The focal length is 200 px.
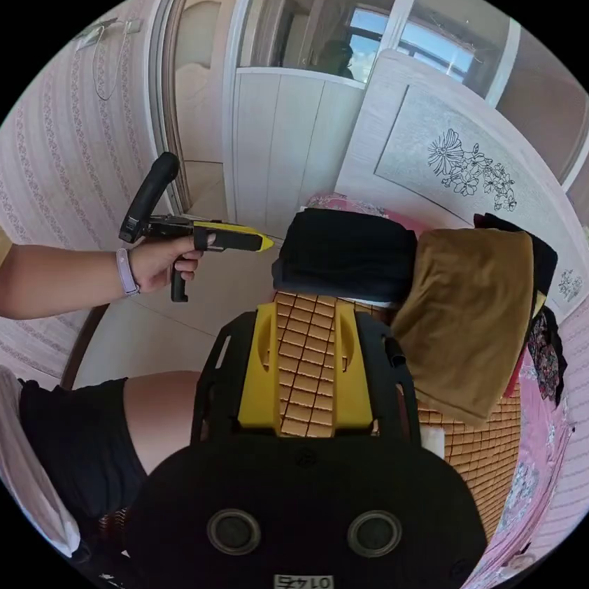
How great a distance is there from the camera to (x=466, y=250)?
0.278 m

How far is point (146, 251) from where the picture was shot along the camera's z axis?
197mm

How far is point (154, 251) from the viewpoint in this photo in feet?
0.651

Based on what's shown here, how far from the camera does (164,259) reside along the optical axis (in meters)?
0.207

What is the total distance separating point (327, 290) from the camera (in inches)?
14.31

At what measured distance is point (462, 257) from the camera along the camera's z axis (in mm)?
280
